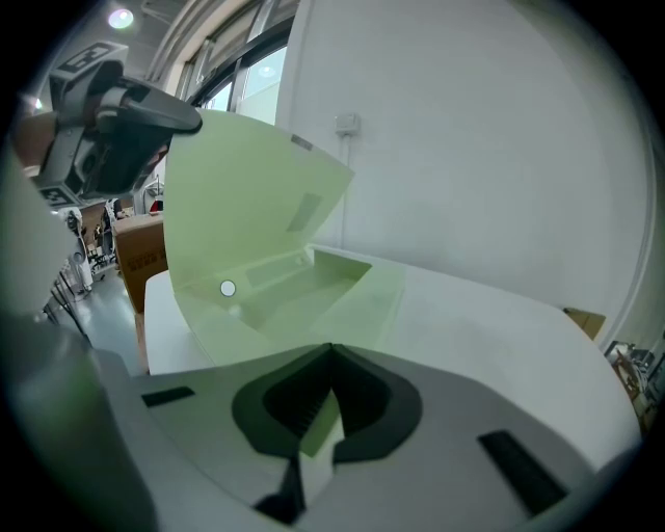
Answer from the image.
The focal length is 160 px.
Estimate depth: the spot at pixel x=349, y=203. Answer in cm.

58.8 centimeters

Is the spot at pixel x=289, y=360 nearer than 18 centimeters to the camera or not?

yes

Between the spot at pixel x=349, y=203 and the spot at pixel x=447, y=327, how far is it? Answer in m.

0.522 meters

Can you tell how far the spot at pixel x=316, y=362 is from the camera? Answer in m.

0.086 meters

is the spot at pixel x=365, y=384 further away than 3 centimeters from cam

yes

